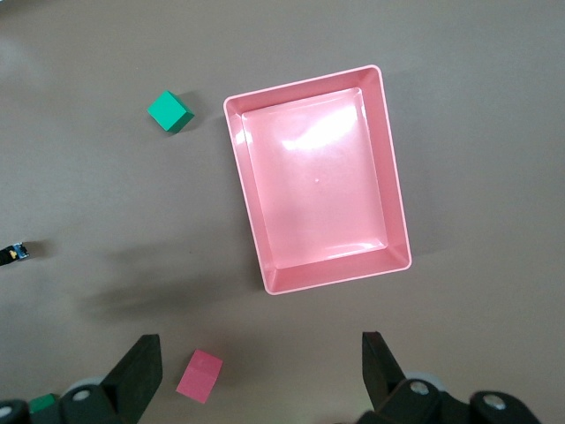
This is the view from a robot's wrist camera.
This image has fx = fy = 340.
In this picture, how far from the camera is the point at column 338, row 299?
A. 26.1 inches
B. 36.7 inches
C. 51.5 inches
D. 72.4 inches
A

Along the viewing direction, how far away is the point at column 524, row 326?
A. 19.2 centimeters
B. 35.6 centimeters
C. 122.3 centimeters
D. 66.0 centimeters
D

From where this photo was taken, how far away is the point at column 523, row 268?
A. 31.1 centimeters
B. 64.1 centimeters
B

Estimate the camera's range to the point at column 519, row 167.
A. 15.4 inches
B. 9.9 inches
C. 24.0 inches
C

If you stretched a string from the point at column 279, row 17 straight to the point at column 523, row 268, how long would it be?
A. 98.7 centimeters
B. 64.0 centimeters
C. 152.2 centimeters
B

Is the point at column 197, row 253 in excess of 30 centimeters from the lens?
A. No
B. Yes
B

